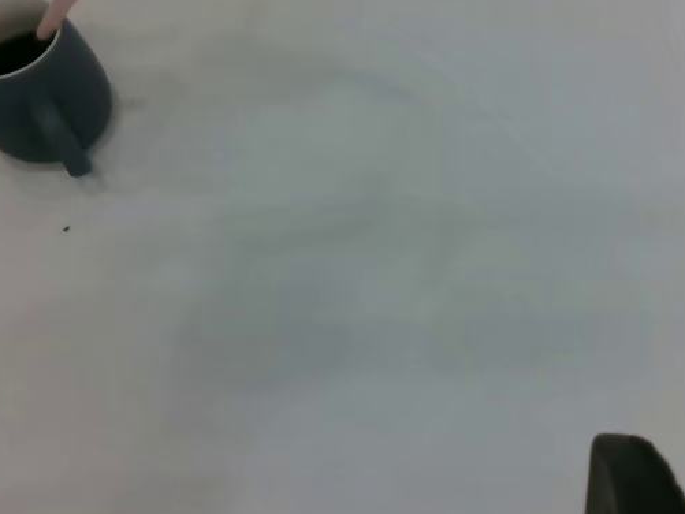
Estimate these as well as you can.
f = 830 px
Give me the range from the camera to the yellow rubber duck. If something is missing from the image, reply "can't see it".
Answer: can't see it
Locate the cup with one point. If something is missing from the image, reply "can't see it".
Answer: (36, 100)
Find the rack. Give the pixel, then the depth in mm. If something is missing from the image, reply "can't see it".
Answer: can't see it
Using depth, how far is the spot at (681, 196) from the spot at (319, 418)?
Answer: Approximately 285 millimetres.
